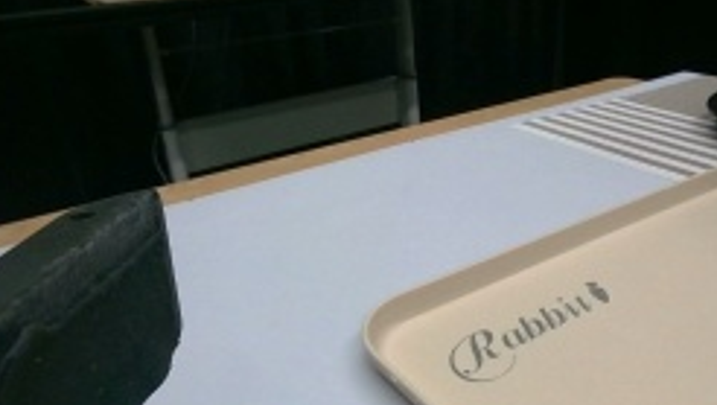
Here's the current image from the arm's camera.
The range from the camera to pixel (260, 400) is 27.8 centimetres.
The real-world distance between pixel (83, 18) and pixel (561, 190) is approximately 95.7 centimetres.
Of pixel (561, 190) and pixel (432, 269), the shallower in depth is pixel (432, 269).
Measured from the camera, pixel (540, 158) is 51.0 centimetres away.
